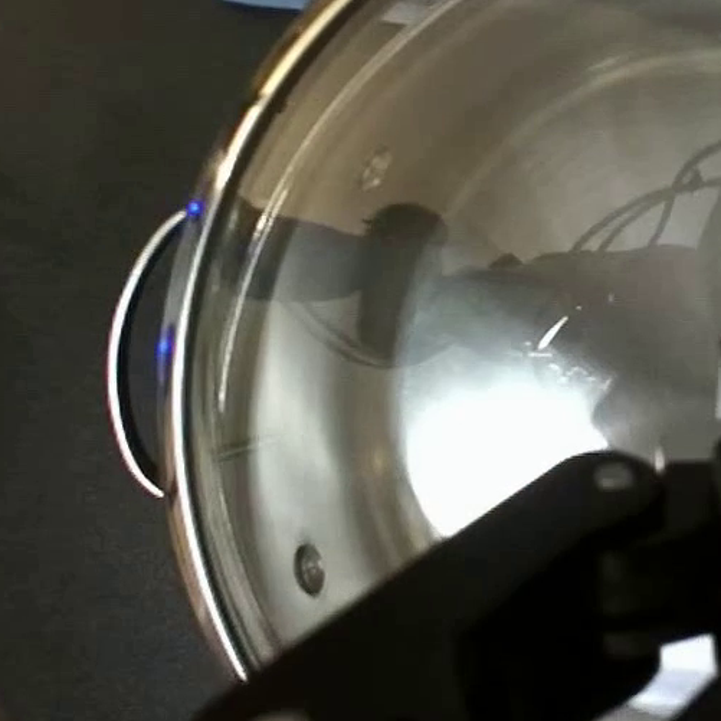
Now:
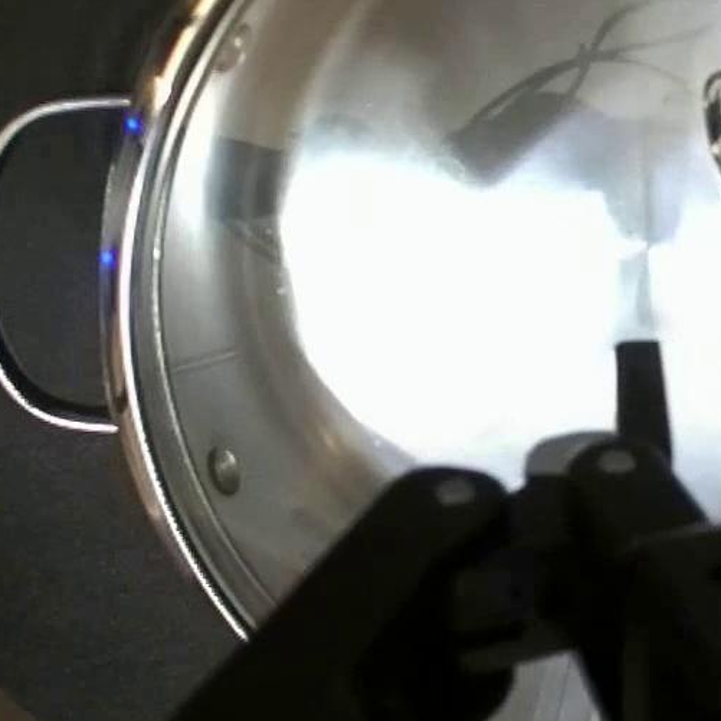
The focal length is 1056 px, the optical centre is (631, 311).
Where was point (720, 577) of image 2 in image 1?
on the gripper
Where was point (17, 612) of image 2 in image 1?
out of view
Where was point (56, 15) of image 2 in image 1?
hidden
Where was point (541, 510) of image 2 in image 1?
on the gripper
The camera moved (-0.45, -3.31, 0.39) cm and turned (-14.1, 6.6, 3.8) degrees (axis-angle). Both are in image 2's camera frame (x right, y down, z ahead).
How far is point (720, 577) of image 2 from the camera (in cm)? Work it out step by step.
Match in image 1: it moves with the camera, so can't triangulate
Depth ≈ 9.6 cm
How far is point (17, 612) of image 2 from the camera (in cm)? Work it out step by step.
Match in image 1: out of view, so can't triangulate
Depth ≈ 35.0 cm
